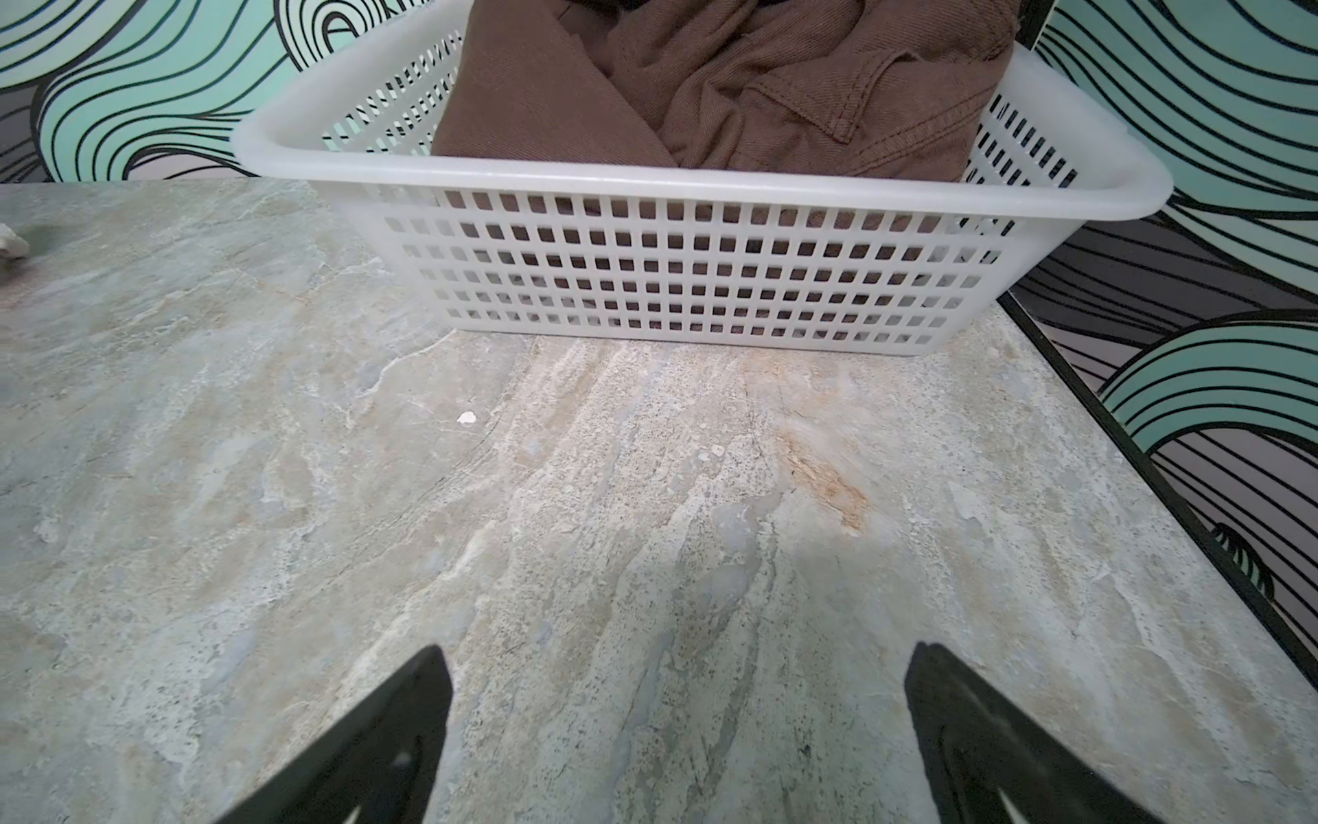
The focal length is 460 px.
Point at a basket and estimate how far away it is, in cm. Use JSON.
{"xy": [798, 261], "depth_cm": 19.8}
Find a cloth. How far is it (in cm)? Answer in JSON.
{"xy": [807, 87], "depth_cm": 23.8}
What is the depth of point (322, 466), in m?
0.208
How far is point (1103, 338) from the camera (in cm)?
30.4
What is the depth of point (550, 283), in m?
0.210
